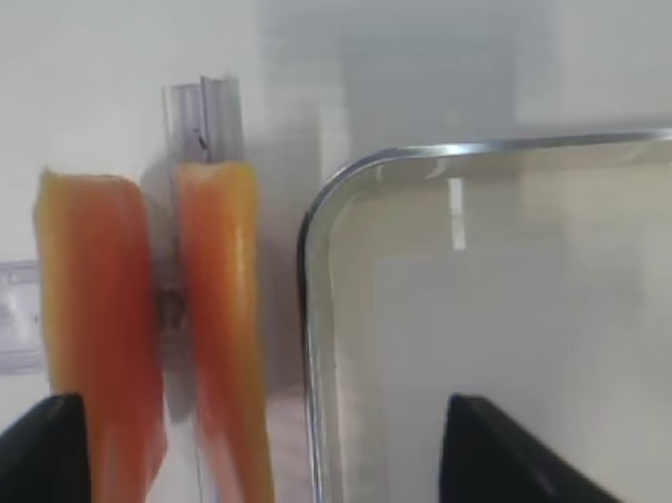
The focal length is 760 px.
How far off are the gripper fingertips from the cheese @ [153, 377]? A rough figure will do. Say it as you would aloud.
ninety-five millimetres
